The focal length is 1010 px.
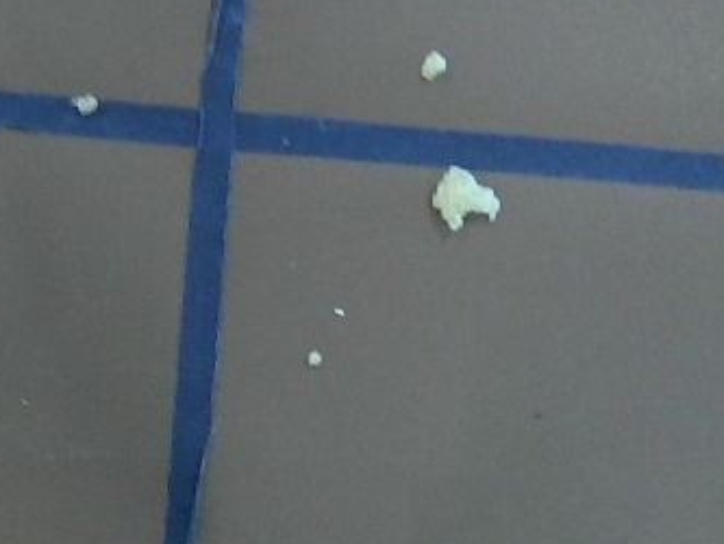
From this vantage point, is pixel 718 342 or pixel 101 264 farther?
pixel 718 342

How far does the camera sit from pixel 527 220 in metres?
0.265

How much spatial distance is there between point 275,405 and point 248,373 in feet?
0.034

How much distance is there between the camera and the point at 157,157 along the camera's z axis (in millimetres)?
252

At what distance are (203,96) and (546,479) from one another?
0.129m

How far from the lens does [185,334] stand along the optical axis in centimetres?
24.6

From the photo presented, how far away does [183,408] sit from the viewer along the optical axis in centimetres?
24.4

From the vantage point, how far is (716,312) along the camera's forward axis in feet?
0.886

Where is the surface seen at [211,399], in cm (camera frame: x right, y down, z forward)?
(-3.7, 3.1, 24.5)

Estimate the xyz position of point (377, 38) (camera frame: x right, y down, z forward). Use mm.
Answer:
(3, -59, 265)

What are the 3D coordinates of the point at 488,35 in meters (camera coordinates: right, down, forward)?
(0.032, -0.060, 0.270)

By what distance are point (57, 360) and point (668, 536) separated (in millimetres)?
159

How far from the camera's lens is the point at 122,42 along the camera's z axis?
0.834 ft

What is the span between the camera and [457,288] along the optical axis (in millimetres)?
260

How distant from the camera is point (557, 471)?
10.12 inches

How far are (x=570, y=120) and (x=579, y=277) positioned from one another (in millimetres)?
40

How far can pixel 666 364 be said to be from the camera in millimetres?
266

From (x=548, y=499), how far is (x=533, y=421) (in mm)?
20

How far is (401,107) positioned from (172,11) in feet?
0.205
